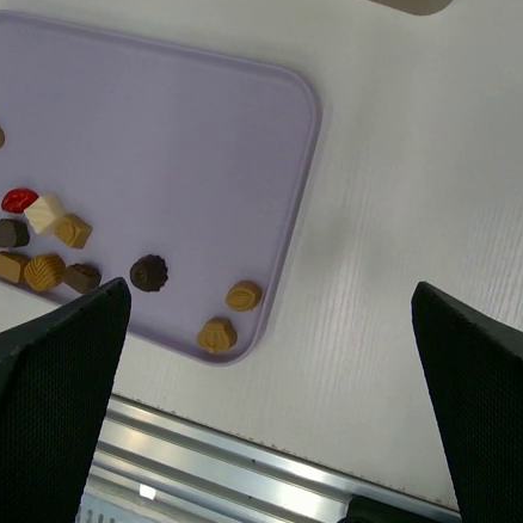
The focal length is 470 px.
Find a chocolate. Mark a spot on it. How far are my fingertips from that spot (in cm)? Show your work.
Where the fingertips would meet: at (268, 292), depth ≈ 14.9 cm
Chocolate: at (149, 271), depth ≈ 34.9 cm
Forward = object depth − fingertip depth = 34.9 − 14.9 = 20.0 cm
Right of the fingertips ≈ -9.3 cm
Down from the fingertips ≈ 0.9 cm
Total distance = √(forward² + right² + down²) = √(20.0² + (-9.3)² + 0.9²) = 22.1 cm
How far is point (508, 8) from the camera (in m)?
0.292
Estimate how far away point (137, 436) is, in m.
0.379
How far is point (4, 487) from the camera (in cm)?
8.3
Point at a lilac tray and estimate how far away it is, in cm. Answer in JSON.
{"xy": [176, 147], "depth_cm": 35.4}
